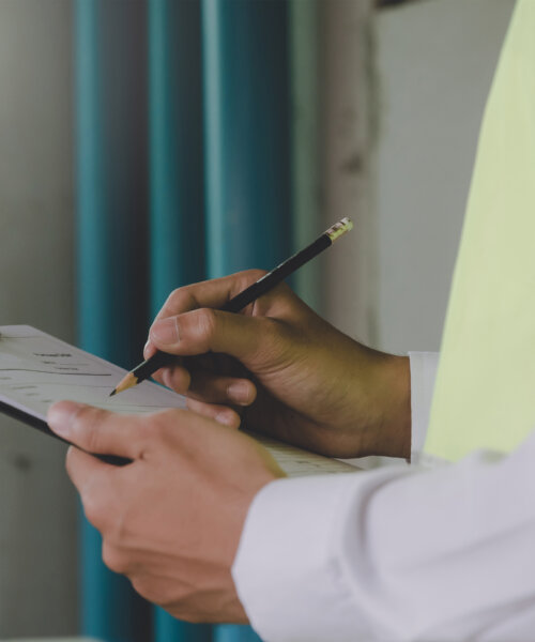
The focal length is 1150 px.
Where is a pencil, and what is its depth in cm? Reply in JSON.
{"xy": [245, 297], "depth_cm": 66.8}
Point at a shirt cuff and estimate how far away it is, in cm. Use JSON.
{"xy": [422, 398], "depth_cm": 69.0}
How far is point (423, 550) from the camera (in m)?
0.430
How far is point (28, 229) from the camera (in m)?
0.836
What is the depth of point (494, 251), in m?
0.494
